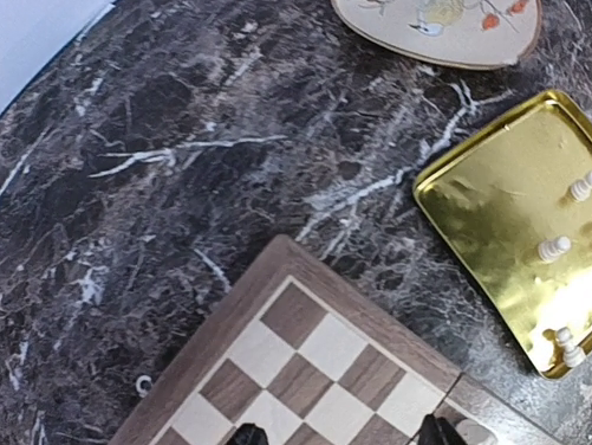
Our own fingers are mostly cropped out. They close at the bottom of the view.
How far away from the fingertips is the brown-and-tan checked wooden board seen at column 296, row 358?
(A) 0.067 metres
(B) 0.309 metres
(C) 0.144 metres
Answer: (C)
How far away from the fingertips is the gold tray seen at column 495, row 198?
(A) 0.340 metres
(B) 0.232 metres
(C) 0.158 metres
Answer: (B)
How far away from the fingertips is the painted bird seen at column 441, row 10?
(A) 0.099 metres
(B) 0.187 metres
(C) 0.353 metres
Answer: (C)
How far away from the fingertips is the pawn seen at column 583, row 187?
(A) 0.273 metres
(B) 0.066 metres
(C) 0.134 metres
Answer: (A)
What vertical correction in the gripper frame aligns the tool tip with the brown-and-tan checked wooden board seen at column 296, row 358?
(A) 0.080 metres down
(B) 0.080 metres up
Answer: (A)
